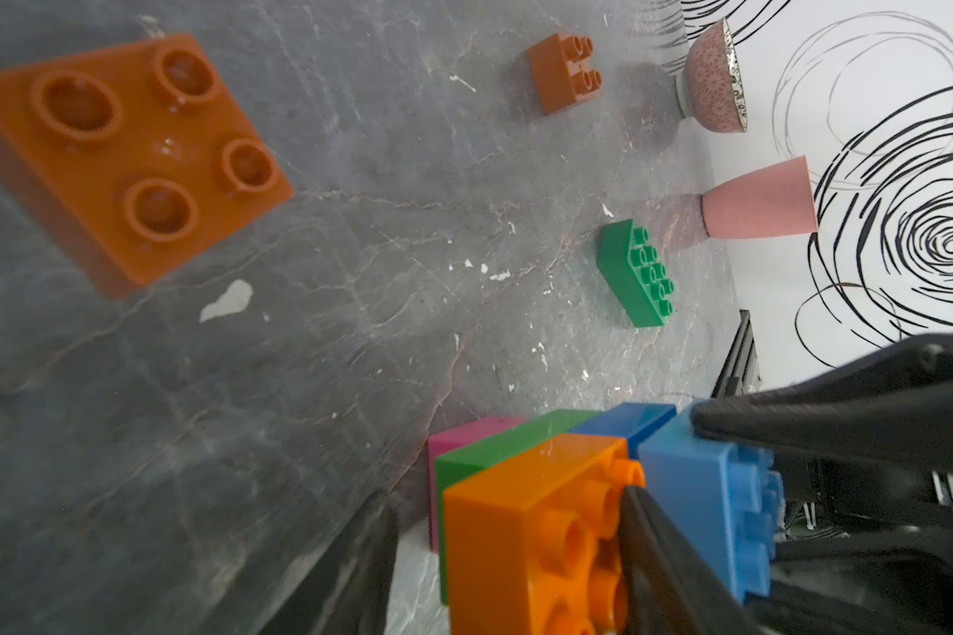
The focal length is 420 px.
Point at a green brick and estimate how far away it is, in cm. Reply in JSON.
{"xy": [631, 269], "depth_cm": 23.9}
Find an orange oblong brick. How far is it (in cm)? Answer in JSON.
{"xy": [115, 135], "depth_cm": 6.5}
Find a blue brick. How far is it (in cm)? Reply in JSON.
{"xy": [716, 486], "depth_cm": 9.3}
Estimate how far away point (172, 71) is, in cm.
7.2
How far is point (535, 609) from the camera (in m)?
0.069
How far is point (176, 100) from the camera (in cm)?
6.9
